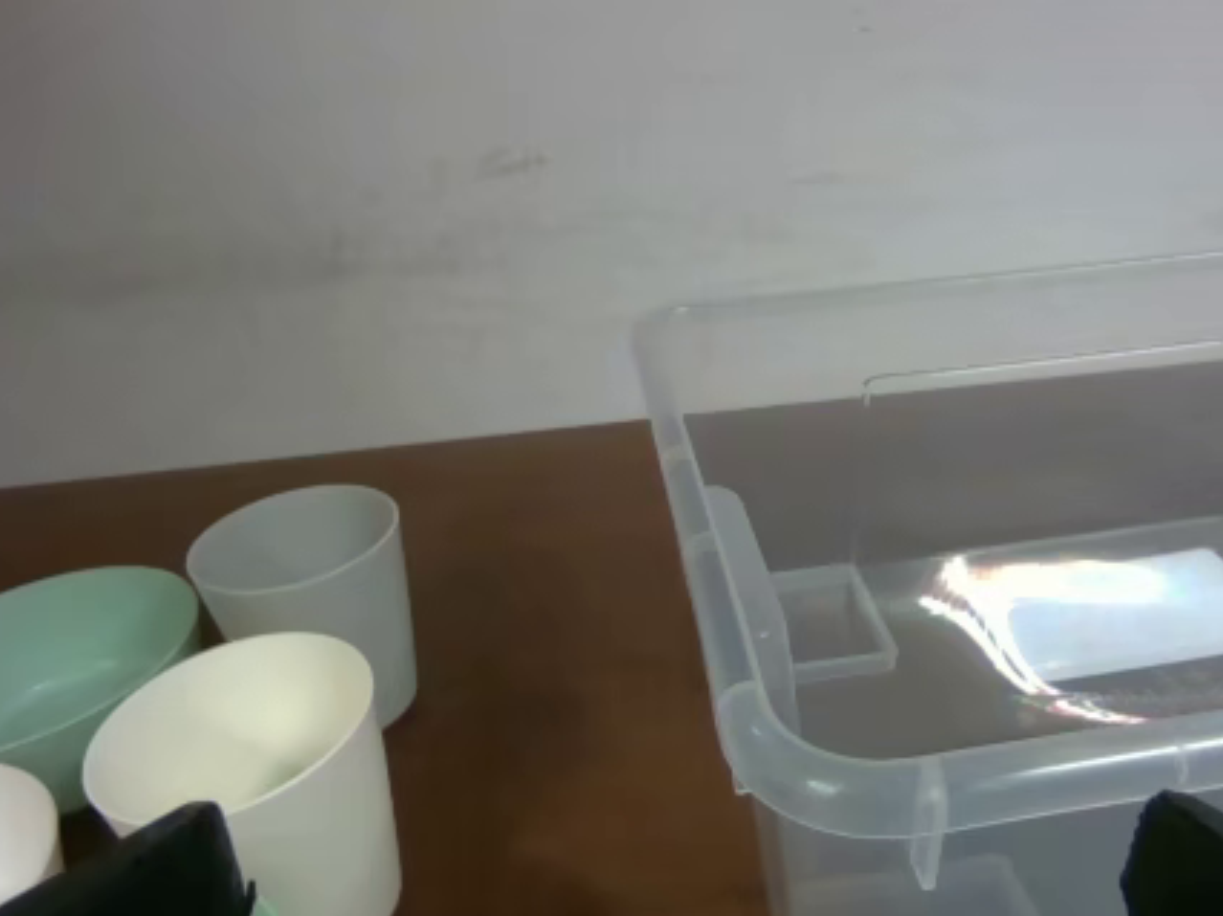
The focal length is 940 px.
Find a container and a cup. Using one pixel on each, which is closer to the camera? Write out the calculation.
Container: pixel (1141, 532), depth ≈ 45.2 cm
Cup: pixel (320, 535), depth ≈ 37.5 cm
Depths: 37.5 < 45.2
Answer: cup
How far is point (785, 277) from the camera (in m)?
0.59
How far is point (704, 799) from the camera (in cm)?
33.0
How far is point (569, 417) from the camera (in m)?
0.62
